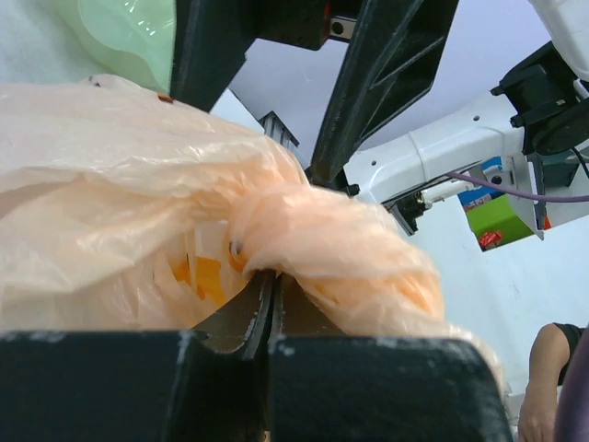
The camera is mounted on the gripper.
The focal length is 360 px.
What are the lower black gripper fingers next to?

The lower black gripper fingers are next to the peach plastic bag.

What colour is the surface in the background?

white or pale grey

Nearer to camera: the spot at pixel [121, 157], or the spot at pixel [410, 189]?

the spot at pixel [121, 157]

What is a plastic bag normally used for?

carrying or holding things

Tell me the distance between the camera and the spot at pixel [401, 250]. Answer in centimetres. Roughly is fine.

11 centimetres

Give me the difference in range between the spot at pixel [540, 82] and the point located at [305, 221], the first being farther. Answer in centimetres. Roughly is fine.

25 centimetres

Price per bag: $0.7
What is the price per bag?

$0.7

